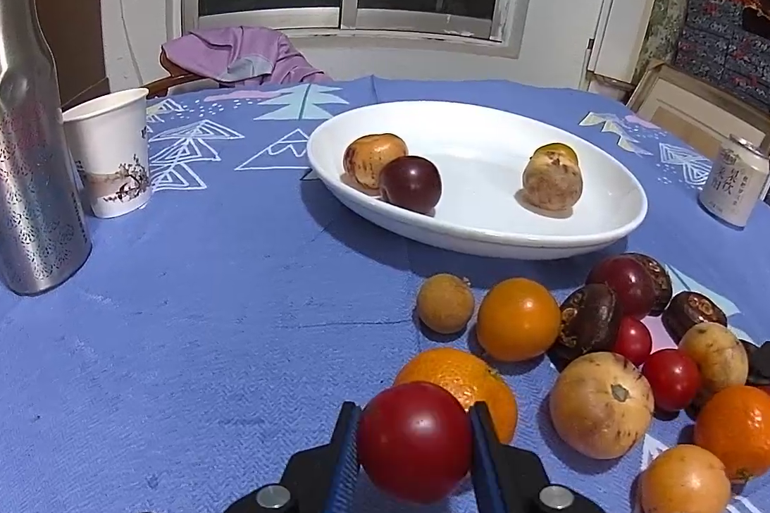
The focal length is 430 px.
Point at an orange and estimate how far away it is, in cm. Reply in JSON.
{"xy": [476, 378], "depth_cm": 14.7}
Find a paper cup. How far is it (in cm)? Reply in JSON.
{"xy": [113, 156], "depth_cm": 23.4}
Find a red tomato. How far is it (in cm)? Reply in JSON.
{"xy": [416, 441], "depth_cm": 10.2}
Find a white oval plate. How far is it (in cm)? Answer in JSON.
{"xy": [490, 247], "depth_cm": 22.5}
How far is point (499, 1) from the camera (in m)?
1.245
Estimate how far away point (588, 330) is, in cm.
18.6
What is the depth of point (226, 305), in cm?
20.9
